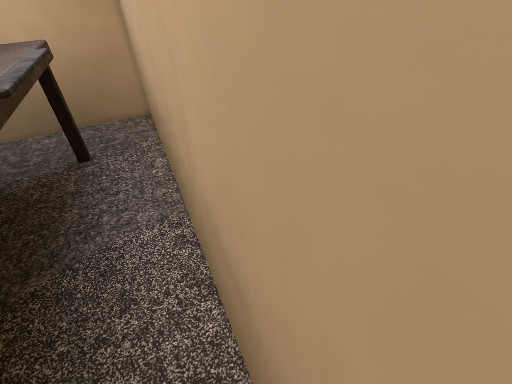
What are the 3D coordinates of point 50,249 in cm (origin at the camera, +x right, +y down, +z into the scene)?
(-89.3, 25.0, 126.0)

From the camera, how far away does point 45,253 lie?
48.92 inches

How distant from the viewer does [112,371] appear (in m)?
0.842

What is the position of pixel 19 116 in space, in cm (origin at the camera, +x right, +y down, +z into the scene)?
(-176.4, -56.3, 216.2)

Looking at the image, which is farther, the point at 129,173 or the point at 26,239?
the point at 129,173

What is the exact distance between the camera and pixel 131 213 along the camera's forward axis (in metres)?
1.426

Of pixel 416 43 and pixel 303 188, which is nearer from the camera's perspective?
pixel 416 43

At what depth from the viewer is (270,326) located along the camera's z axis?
1.157 feet

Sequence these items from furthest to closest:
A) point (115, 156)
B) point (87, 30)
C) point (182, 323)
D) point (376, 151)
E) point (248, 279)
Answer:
point (87, 30) > point (115, 156) > point (182, 323) > point (248, 279) > point (376, 151)

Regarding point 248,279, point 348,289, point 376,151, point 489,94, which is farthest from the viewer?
point 248,279

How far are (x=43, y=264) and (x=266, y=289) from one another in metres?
1.261

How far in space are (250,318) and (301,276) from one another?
0.326 m

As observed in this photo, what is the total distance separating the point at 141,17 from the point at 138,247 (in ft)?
2.835

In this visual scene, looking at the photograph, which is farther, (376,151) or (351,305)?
(351,305)

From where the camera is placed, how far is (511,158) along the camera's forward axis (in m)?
0.063

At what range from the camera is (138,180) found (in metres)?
1.665

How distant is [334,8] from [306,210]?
0.099 metres

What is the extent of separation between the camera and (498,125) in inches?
2.49

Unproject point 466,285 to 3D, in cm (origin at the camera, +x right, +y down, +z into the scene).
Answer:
(6.0, 2.6, 8.2)

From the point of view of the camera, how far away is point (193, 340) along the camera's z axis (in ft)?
2.955

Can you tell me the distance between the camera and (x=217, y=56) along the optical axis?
0.240m

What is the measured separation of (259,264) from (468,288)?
24.4 cm

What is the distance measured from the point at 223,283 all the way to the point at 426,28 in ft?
2.469
